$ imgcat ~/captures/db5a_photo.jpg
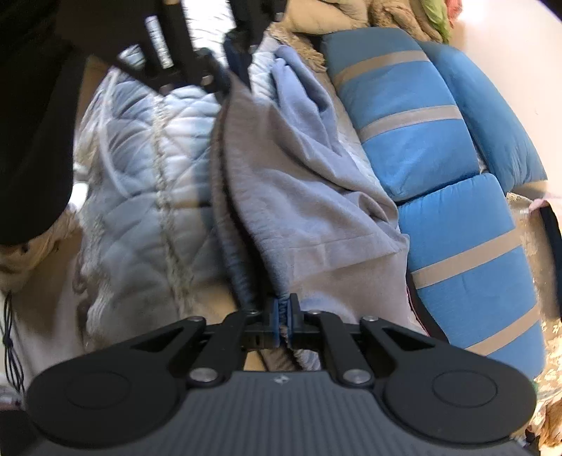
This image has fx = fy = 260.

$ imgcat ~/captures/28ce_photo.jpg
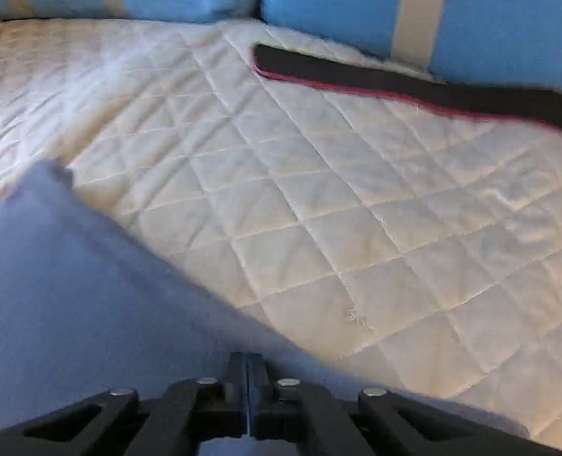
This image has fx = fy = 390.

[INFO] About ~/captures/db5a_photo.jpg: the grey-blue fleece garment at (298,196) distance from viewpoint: 220 mm
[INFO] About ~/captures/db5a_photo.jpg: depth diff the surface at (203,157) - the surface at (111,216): 34 mm
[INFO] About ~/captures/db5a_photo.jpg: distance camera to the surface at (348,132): 614 mm
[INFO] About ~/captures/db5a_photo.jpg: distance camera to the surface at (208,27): 294 mm
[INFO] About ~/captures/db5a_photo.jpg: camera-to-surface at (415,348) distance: 69 mm
